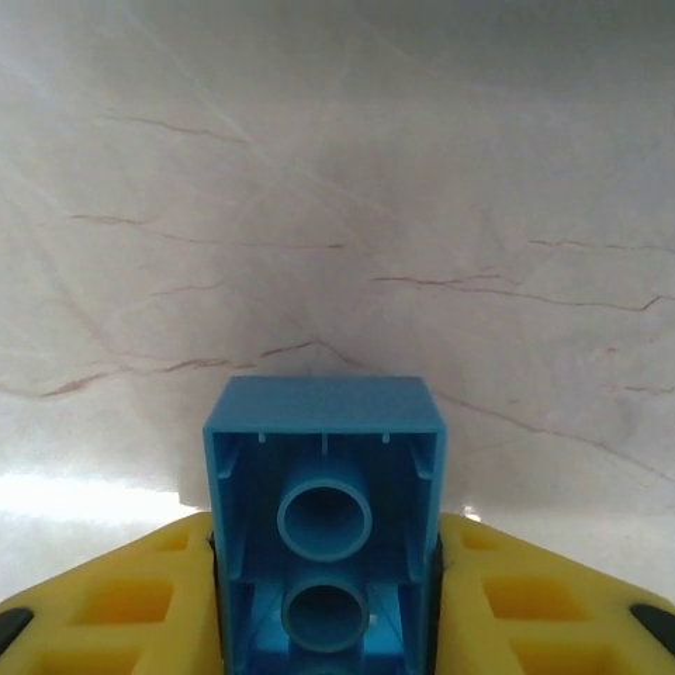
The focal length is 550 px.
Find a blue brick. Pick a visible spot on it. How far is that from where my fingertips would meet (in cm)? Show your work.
Where the fingertips would meet: pixel (327, 547), depth ≈ 9.3 cm
Blue brick: pixel (326, 464), depth ≈ 7.8 cm
Forward = object depth − fingertip depth = 7.8 − 9.3 = -1.5 cm
Right of the fingertips ≈ 0.0 cm
Down from the fingertips ≈ -1.7 cm
Total distance = √(forward² + right² + down²) = √((-1.5)² + 0.0² + (-1.7)²) = 2.3 cm
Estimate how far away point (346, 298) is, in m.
0.098
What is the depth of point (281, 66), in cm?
9.0
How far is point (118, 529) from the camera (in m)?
0.109
